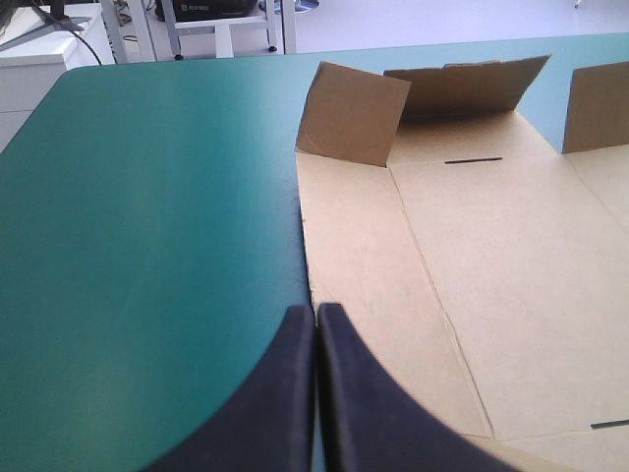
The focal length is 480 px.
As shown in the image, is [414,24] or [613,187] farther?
[414,24]

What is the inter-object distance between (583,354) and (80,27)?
58.23 inches

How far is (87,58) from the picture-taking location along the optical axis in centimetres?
139.1

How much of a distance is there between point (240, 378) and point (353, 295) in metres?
0.105

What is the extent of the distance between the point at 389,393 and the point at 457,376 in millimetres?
268

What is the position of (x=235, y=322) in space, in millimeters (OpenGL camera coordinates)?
(-55, -81, -359)

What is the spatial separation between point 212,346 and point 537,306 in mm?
238

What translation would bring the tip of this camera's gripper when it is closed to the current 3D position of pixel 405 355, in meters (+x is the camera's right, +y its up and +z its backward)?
(0.063, -0.067, -0.213)

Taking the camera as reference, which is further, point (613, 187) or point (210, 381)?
point (613, 187)

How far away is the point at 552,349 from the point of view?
13.16 inches

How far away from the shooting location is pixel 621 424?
29.4 centimetres

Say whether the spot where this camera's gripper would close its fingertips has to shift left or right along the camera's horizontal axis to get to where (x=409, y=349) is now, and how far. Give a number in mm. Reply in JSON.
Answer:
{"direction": "right", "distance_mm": 67}

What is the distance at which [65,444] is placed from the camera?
294 millimetres

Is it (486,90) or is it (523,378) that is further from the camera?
(486,90)

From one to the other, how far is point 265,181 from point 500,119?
28.9cm

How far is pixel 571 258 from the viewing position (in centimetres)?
39.9

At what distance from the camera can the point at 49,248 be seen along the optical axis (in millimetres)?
425

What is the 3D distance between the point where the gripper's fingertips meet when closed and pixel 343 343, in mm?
27

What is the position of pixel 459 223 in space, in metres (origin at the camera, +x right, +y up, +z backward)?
(0.133, -0.011, -0.435)

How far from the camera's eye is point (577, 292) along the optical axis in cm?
37.1

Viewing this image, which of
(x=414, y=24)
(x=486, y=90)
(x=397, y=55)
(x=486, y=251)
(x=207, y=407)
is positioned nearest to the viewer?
(x=207, y=407)

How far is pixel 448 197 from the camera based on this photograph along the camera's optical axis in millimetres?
465

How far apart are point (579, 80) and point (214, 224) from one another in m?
0.378

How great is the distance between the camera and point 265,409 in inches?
2.89

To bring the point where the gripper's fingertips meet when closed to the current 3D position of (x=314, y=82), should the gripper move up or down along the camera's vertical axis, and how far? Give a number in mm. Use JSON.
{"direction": "up", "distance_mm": 157}

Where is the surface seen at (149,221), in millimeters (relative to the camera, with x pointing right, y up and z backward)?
(-148, -9, -449)

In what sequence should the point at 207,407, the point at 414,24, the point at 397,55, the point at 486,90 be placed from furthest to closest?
the point at 414,24 > the point at 397,55 > the point at 486,90 > the point at 207,407
